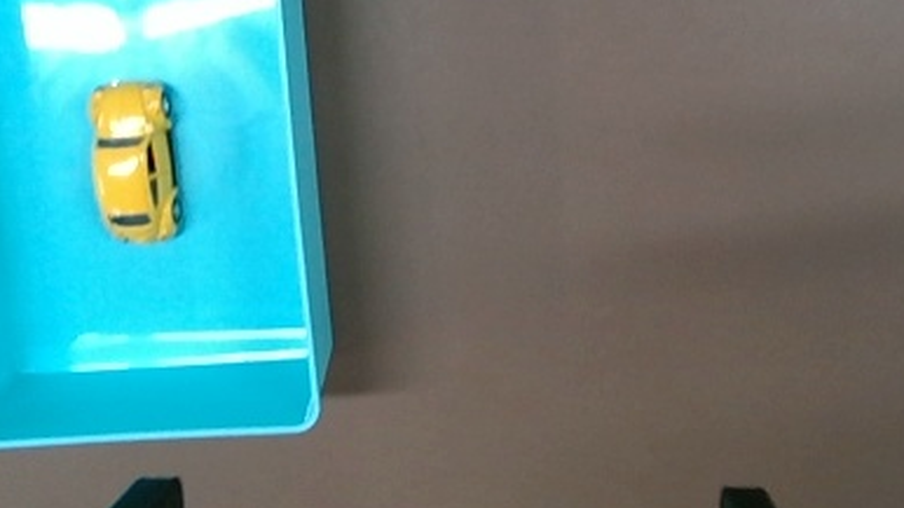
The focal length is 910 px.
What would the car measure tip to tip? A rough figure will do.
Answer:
Around 10 centimetres long.
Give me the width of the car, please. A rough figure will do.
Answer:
My estimate is 5 centimetres.
